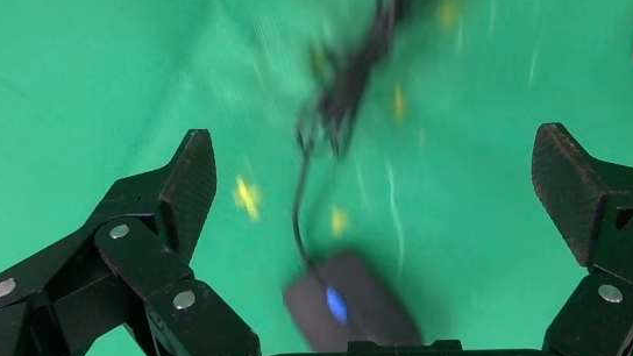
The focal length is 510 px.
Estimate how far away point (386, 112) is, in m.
0.299
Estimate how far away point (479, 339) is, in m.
0.375
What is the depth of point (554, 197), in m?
0.138
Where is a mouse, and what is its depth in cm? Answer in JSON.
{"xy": [354, 301], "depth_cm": 31.7}
